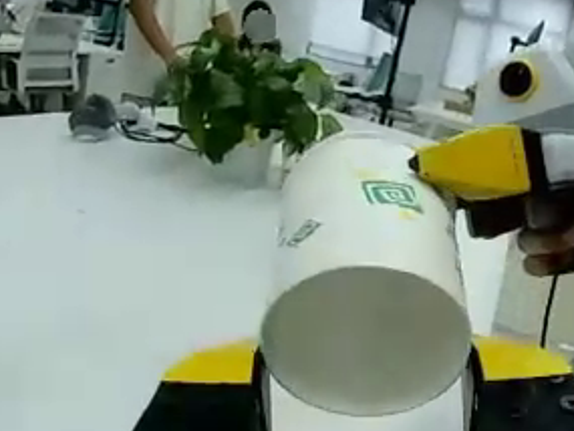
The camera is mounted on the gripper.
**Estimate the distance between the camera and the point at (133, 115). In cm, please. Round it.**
116cm.

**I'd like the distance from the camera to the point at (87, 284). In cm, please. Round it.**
48cm.

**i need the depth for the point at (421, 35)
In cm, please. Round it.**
527cm.

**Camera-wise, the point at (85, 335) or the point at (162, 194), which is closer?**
The point at (85, 335).

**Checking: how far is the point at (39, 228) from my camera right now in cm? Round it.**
56cm.

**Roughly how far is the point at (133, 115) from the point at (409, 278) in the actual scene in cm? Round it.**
120cm.

